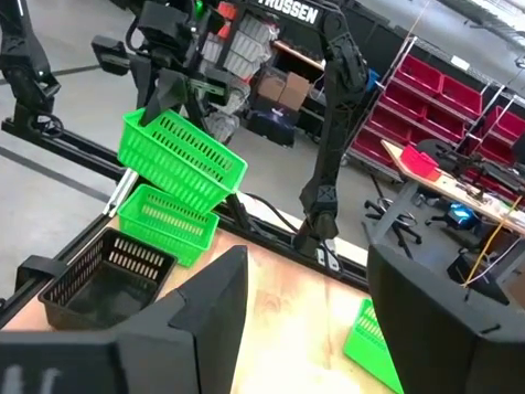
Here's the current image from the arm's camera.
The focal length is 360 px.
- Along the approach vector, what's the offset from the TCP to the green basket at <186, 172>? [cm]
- 33.3cm.
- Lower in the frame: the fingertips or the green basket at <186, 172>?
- The fingertips.
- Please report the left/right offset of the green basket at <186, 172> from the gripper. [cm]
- Left 11.7cm.
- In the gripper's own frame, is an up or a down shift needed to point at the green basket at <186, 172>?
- Down.
